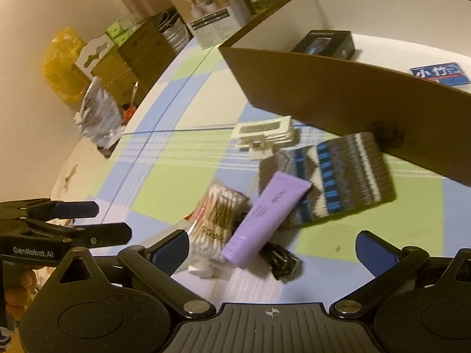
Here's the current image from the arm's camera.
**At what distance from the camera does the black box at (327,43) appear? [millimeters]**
Depth: 364 mm.

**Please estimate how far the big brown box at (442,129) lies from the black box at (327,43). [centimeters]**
About 24.8 cm apart.

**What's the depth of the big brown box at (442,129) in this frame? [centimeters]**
18.8 cm from the camera.

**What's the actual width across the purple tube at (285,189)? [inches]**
Something like 1.3 in.

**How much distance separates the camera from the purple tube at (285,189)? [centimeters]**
Roughly 26.2 cm from the viewpoint.

